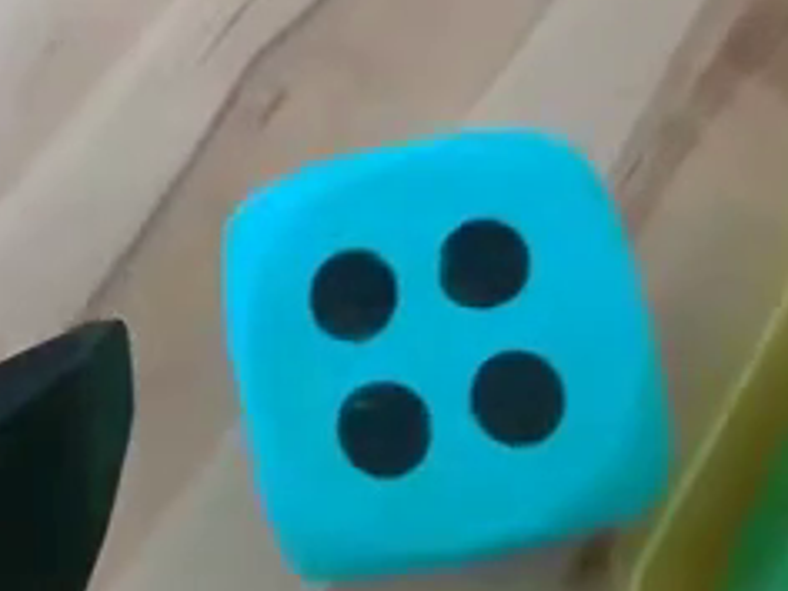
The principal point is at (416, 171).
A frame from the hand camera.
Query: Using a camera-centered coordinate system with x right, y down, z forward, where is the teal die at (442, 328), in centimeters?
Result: (0.5, 3.0, 20.4)
